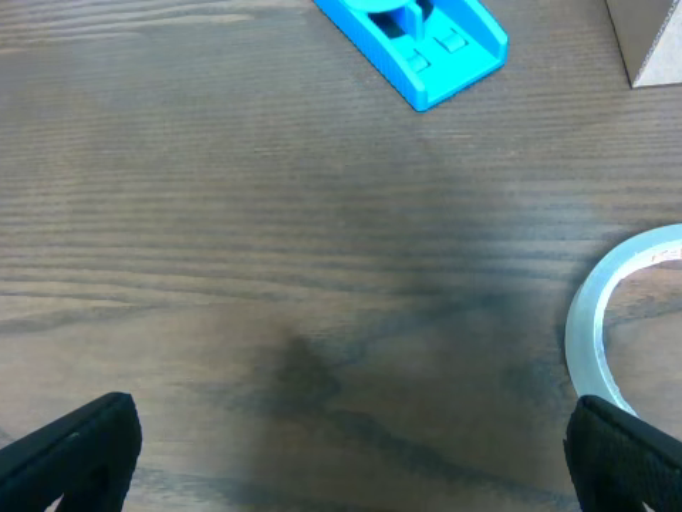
Give the depth of pixel (181, 423) relative to the camera. -> Roughly 179 millimeters.
What distance separates pixel (560, 388) from the camera? -> Roughly 160 millimeters.
Distance from pixel (178, 43) to pixel (181, 423)? -> Roughly 218 millimeters.
Give me the range from the camera to pixel (178, 43). -> Roughly 277 millimeters.
camera-to-pixel (130, 37) minus camera-to-pixel (100, 374)? -> Roughly 93 millimeters.
